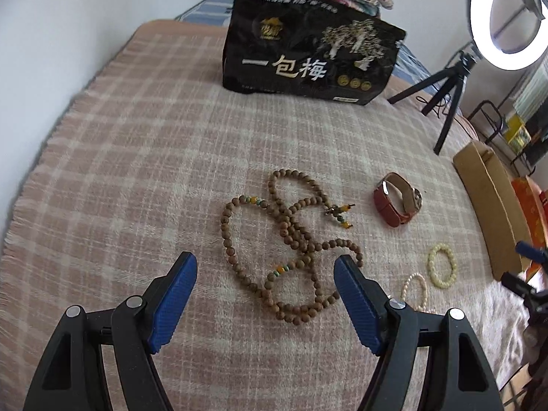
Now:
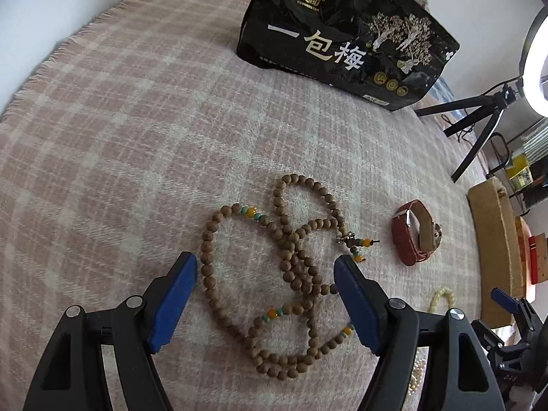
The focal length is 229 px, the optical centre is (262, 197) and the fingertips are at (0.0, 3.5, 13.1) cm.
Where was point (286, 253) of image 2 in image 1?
[283, 224]
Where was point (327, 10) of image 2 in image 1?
[285, 37]
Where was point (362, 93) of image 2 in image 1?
[332, 96]
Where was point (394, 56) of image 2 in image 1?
[350, 59]
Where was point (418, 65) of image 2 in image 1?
[374, 60]
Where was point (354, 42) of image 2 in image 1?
[314, 57]
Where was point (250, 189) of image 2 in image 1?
[250, 185]
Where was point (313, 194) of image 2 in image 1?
[300, 182]
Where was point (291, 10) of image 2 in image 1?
[257, 44]
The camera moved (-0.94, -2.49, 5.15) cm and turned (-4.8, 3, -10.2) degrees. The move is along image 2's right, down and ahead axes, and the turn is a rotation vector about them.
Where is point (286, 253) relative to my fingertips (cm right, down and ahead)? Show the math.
In image 1: (283, 224)
Lens distortion: small
Corrected for the turn = (283, 224) rotated by (4.8, -3, 10.2) degrees = (268, 207)
Shift in y = 207 - 253 = -46 px
Pixels from centre = 207 - 197 = 10 px
Depth = (focal length × move down - pixels from centre × move ahead) / shift = (229 × (-2.49) - 10 × 5.15) / (-46) = (-570.21 - 51.5) / (-46) = -621.71 / (-46) = 13.5 cm
Right of the camera = (x - centre x) × depth / focal length = (286 - 262) × 13.5 / 229 = 1.4 cm
Down from the camera = (y - centre y) × depth / focal length = (253 - 197) × 13.5 / 229 = 3.3 cm
Offset = (right, down, depth) - fingertips = (1.4, 3.3, 13.5) - (0.0, 3.5, 13.1) = (1.4, -0.2, 0.4) cm
Between the fingers? yes
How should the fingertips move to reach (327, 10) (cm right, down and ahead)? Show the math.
In image 1: (285, 37)
Lens distortion: too large to triangulate
Estimated depth ≈ 14.9 cm
Right of the camera ≈ 5.8 cm
Down from the camera ≈ -16.8 cm
Offset = (right, down, depth) - fingertips = (5.8, -16.8, 14.9) - (0.0, 3.5, 13.1) = (5.8, -20.3, 1.8) cm
Between the fingers? no
